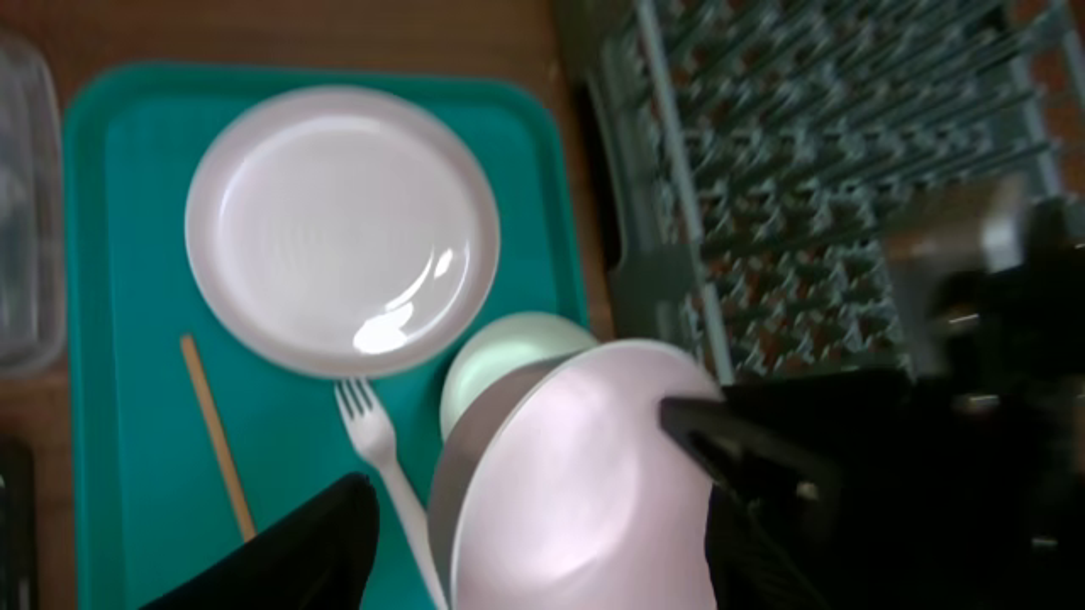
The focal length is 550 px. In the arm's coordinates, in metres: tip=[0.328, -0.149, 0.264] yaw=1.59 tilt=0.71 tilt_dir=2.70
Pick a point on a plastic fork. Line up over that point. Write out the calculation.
Plastic fork: pixel (382, 448)
Where the gripper would land: (389, 425)
Gap right in the image: about -0.004 m
Gap up in the image: about -0.014 m
Image right, in the arm's axes = (cos(yaw), sin(yaw)) = (cos(1.59), sin(1.59)) = (-0.019, 1.000)
Image up, in the arm's axes = (-sin(yaw), cos(yaw)) = (-1.000, -0.019)
Move = gap right * image right + gap up * image up = -0.004 * (-0.019, 1.000) + (-0.014) * (-1.000, -0.019) = (0.014, -0.004) m
Goal = tip + move = (0.328, -0.149) + (0.014, -0.004) = (0.342, -0.153) m
Length of the move = sqrt(0.014^2 + (-0.004)^2) = 0.015 m
Lined up before the move (within 0.02 m)? 0.015 < 0.02, so yes
